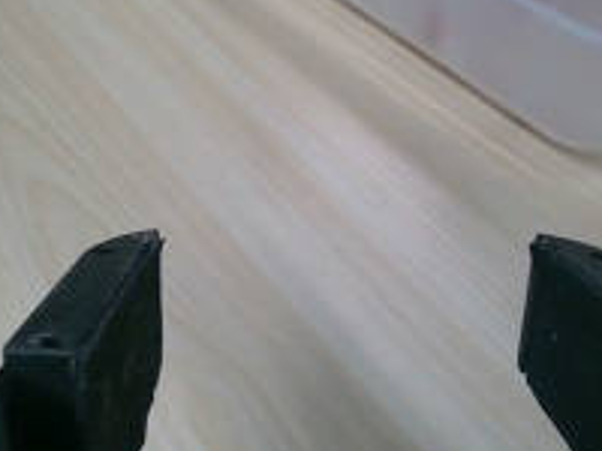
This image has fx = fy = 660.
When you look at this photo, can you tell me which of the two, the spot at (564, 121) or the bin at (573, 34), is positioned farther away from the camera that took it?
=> The spot at (564, 121).
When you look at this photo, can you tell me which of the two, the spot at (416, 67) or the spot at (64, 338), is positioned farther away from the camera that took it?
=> The spot at (416, 67).
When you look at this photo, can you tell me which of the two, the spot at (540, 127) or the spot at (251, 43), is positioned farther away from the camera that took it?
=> The spot at (251, 43).
